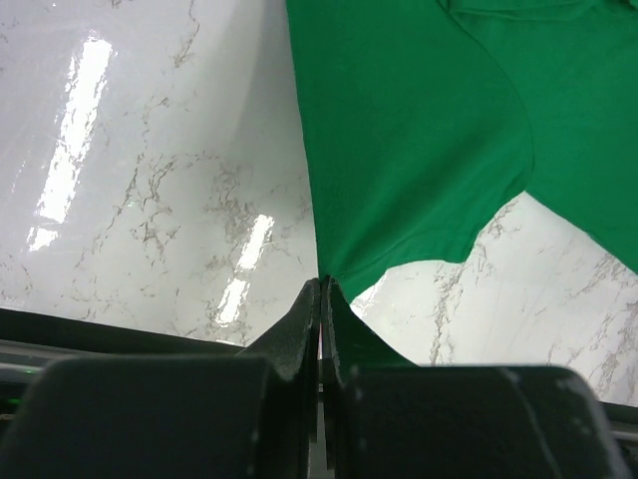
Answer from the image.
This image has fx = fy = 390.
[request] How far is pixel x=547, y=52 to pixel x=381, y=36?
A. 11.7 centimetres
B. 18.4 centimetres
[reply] A
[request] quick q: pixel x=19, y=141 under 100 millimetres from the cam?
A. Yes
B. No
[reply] B
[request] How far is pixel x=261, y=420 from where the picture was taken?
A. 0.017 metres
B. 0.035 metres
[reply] B
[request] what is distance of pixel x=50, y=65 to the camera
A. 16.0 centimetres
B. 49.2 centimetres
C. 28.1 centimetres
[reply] A
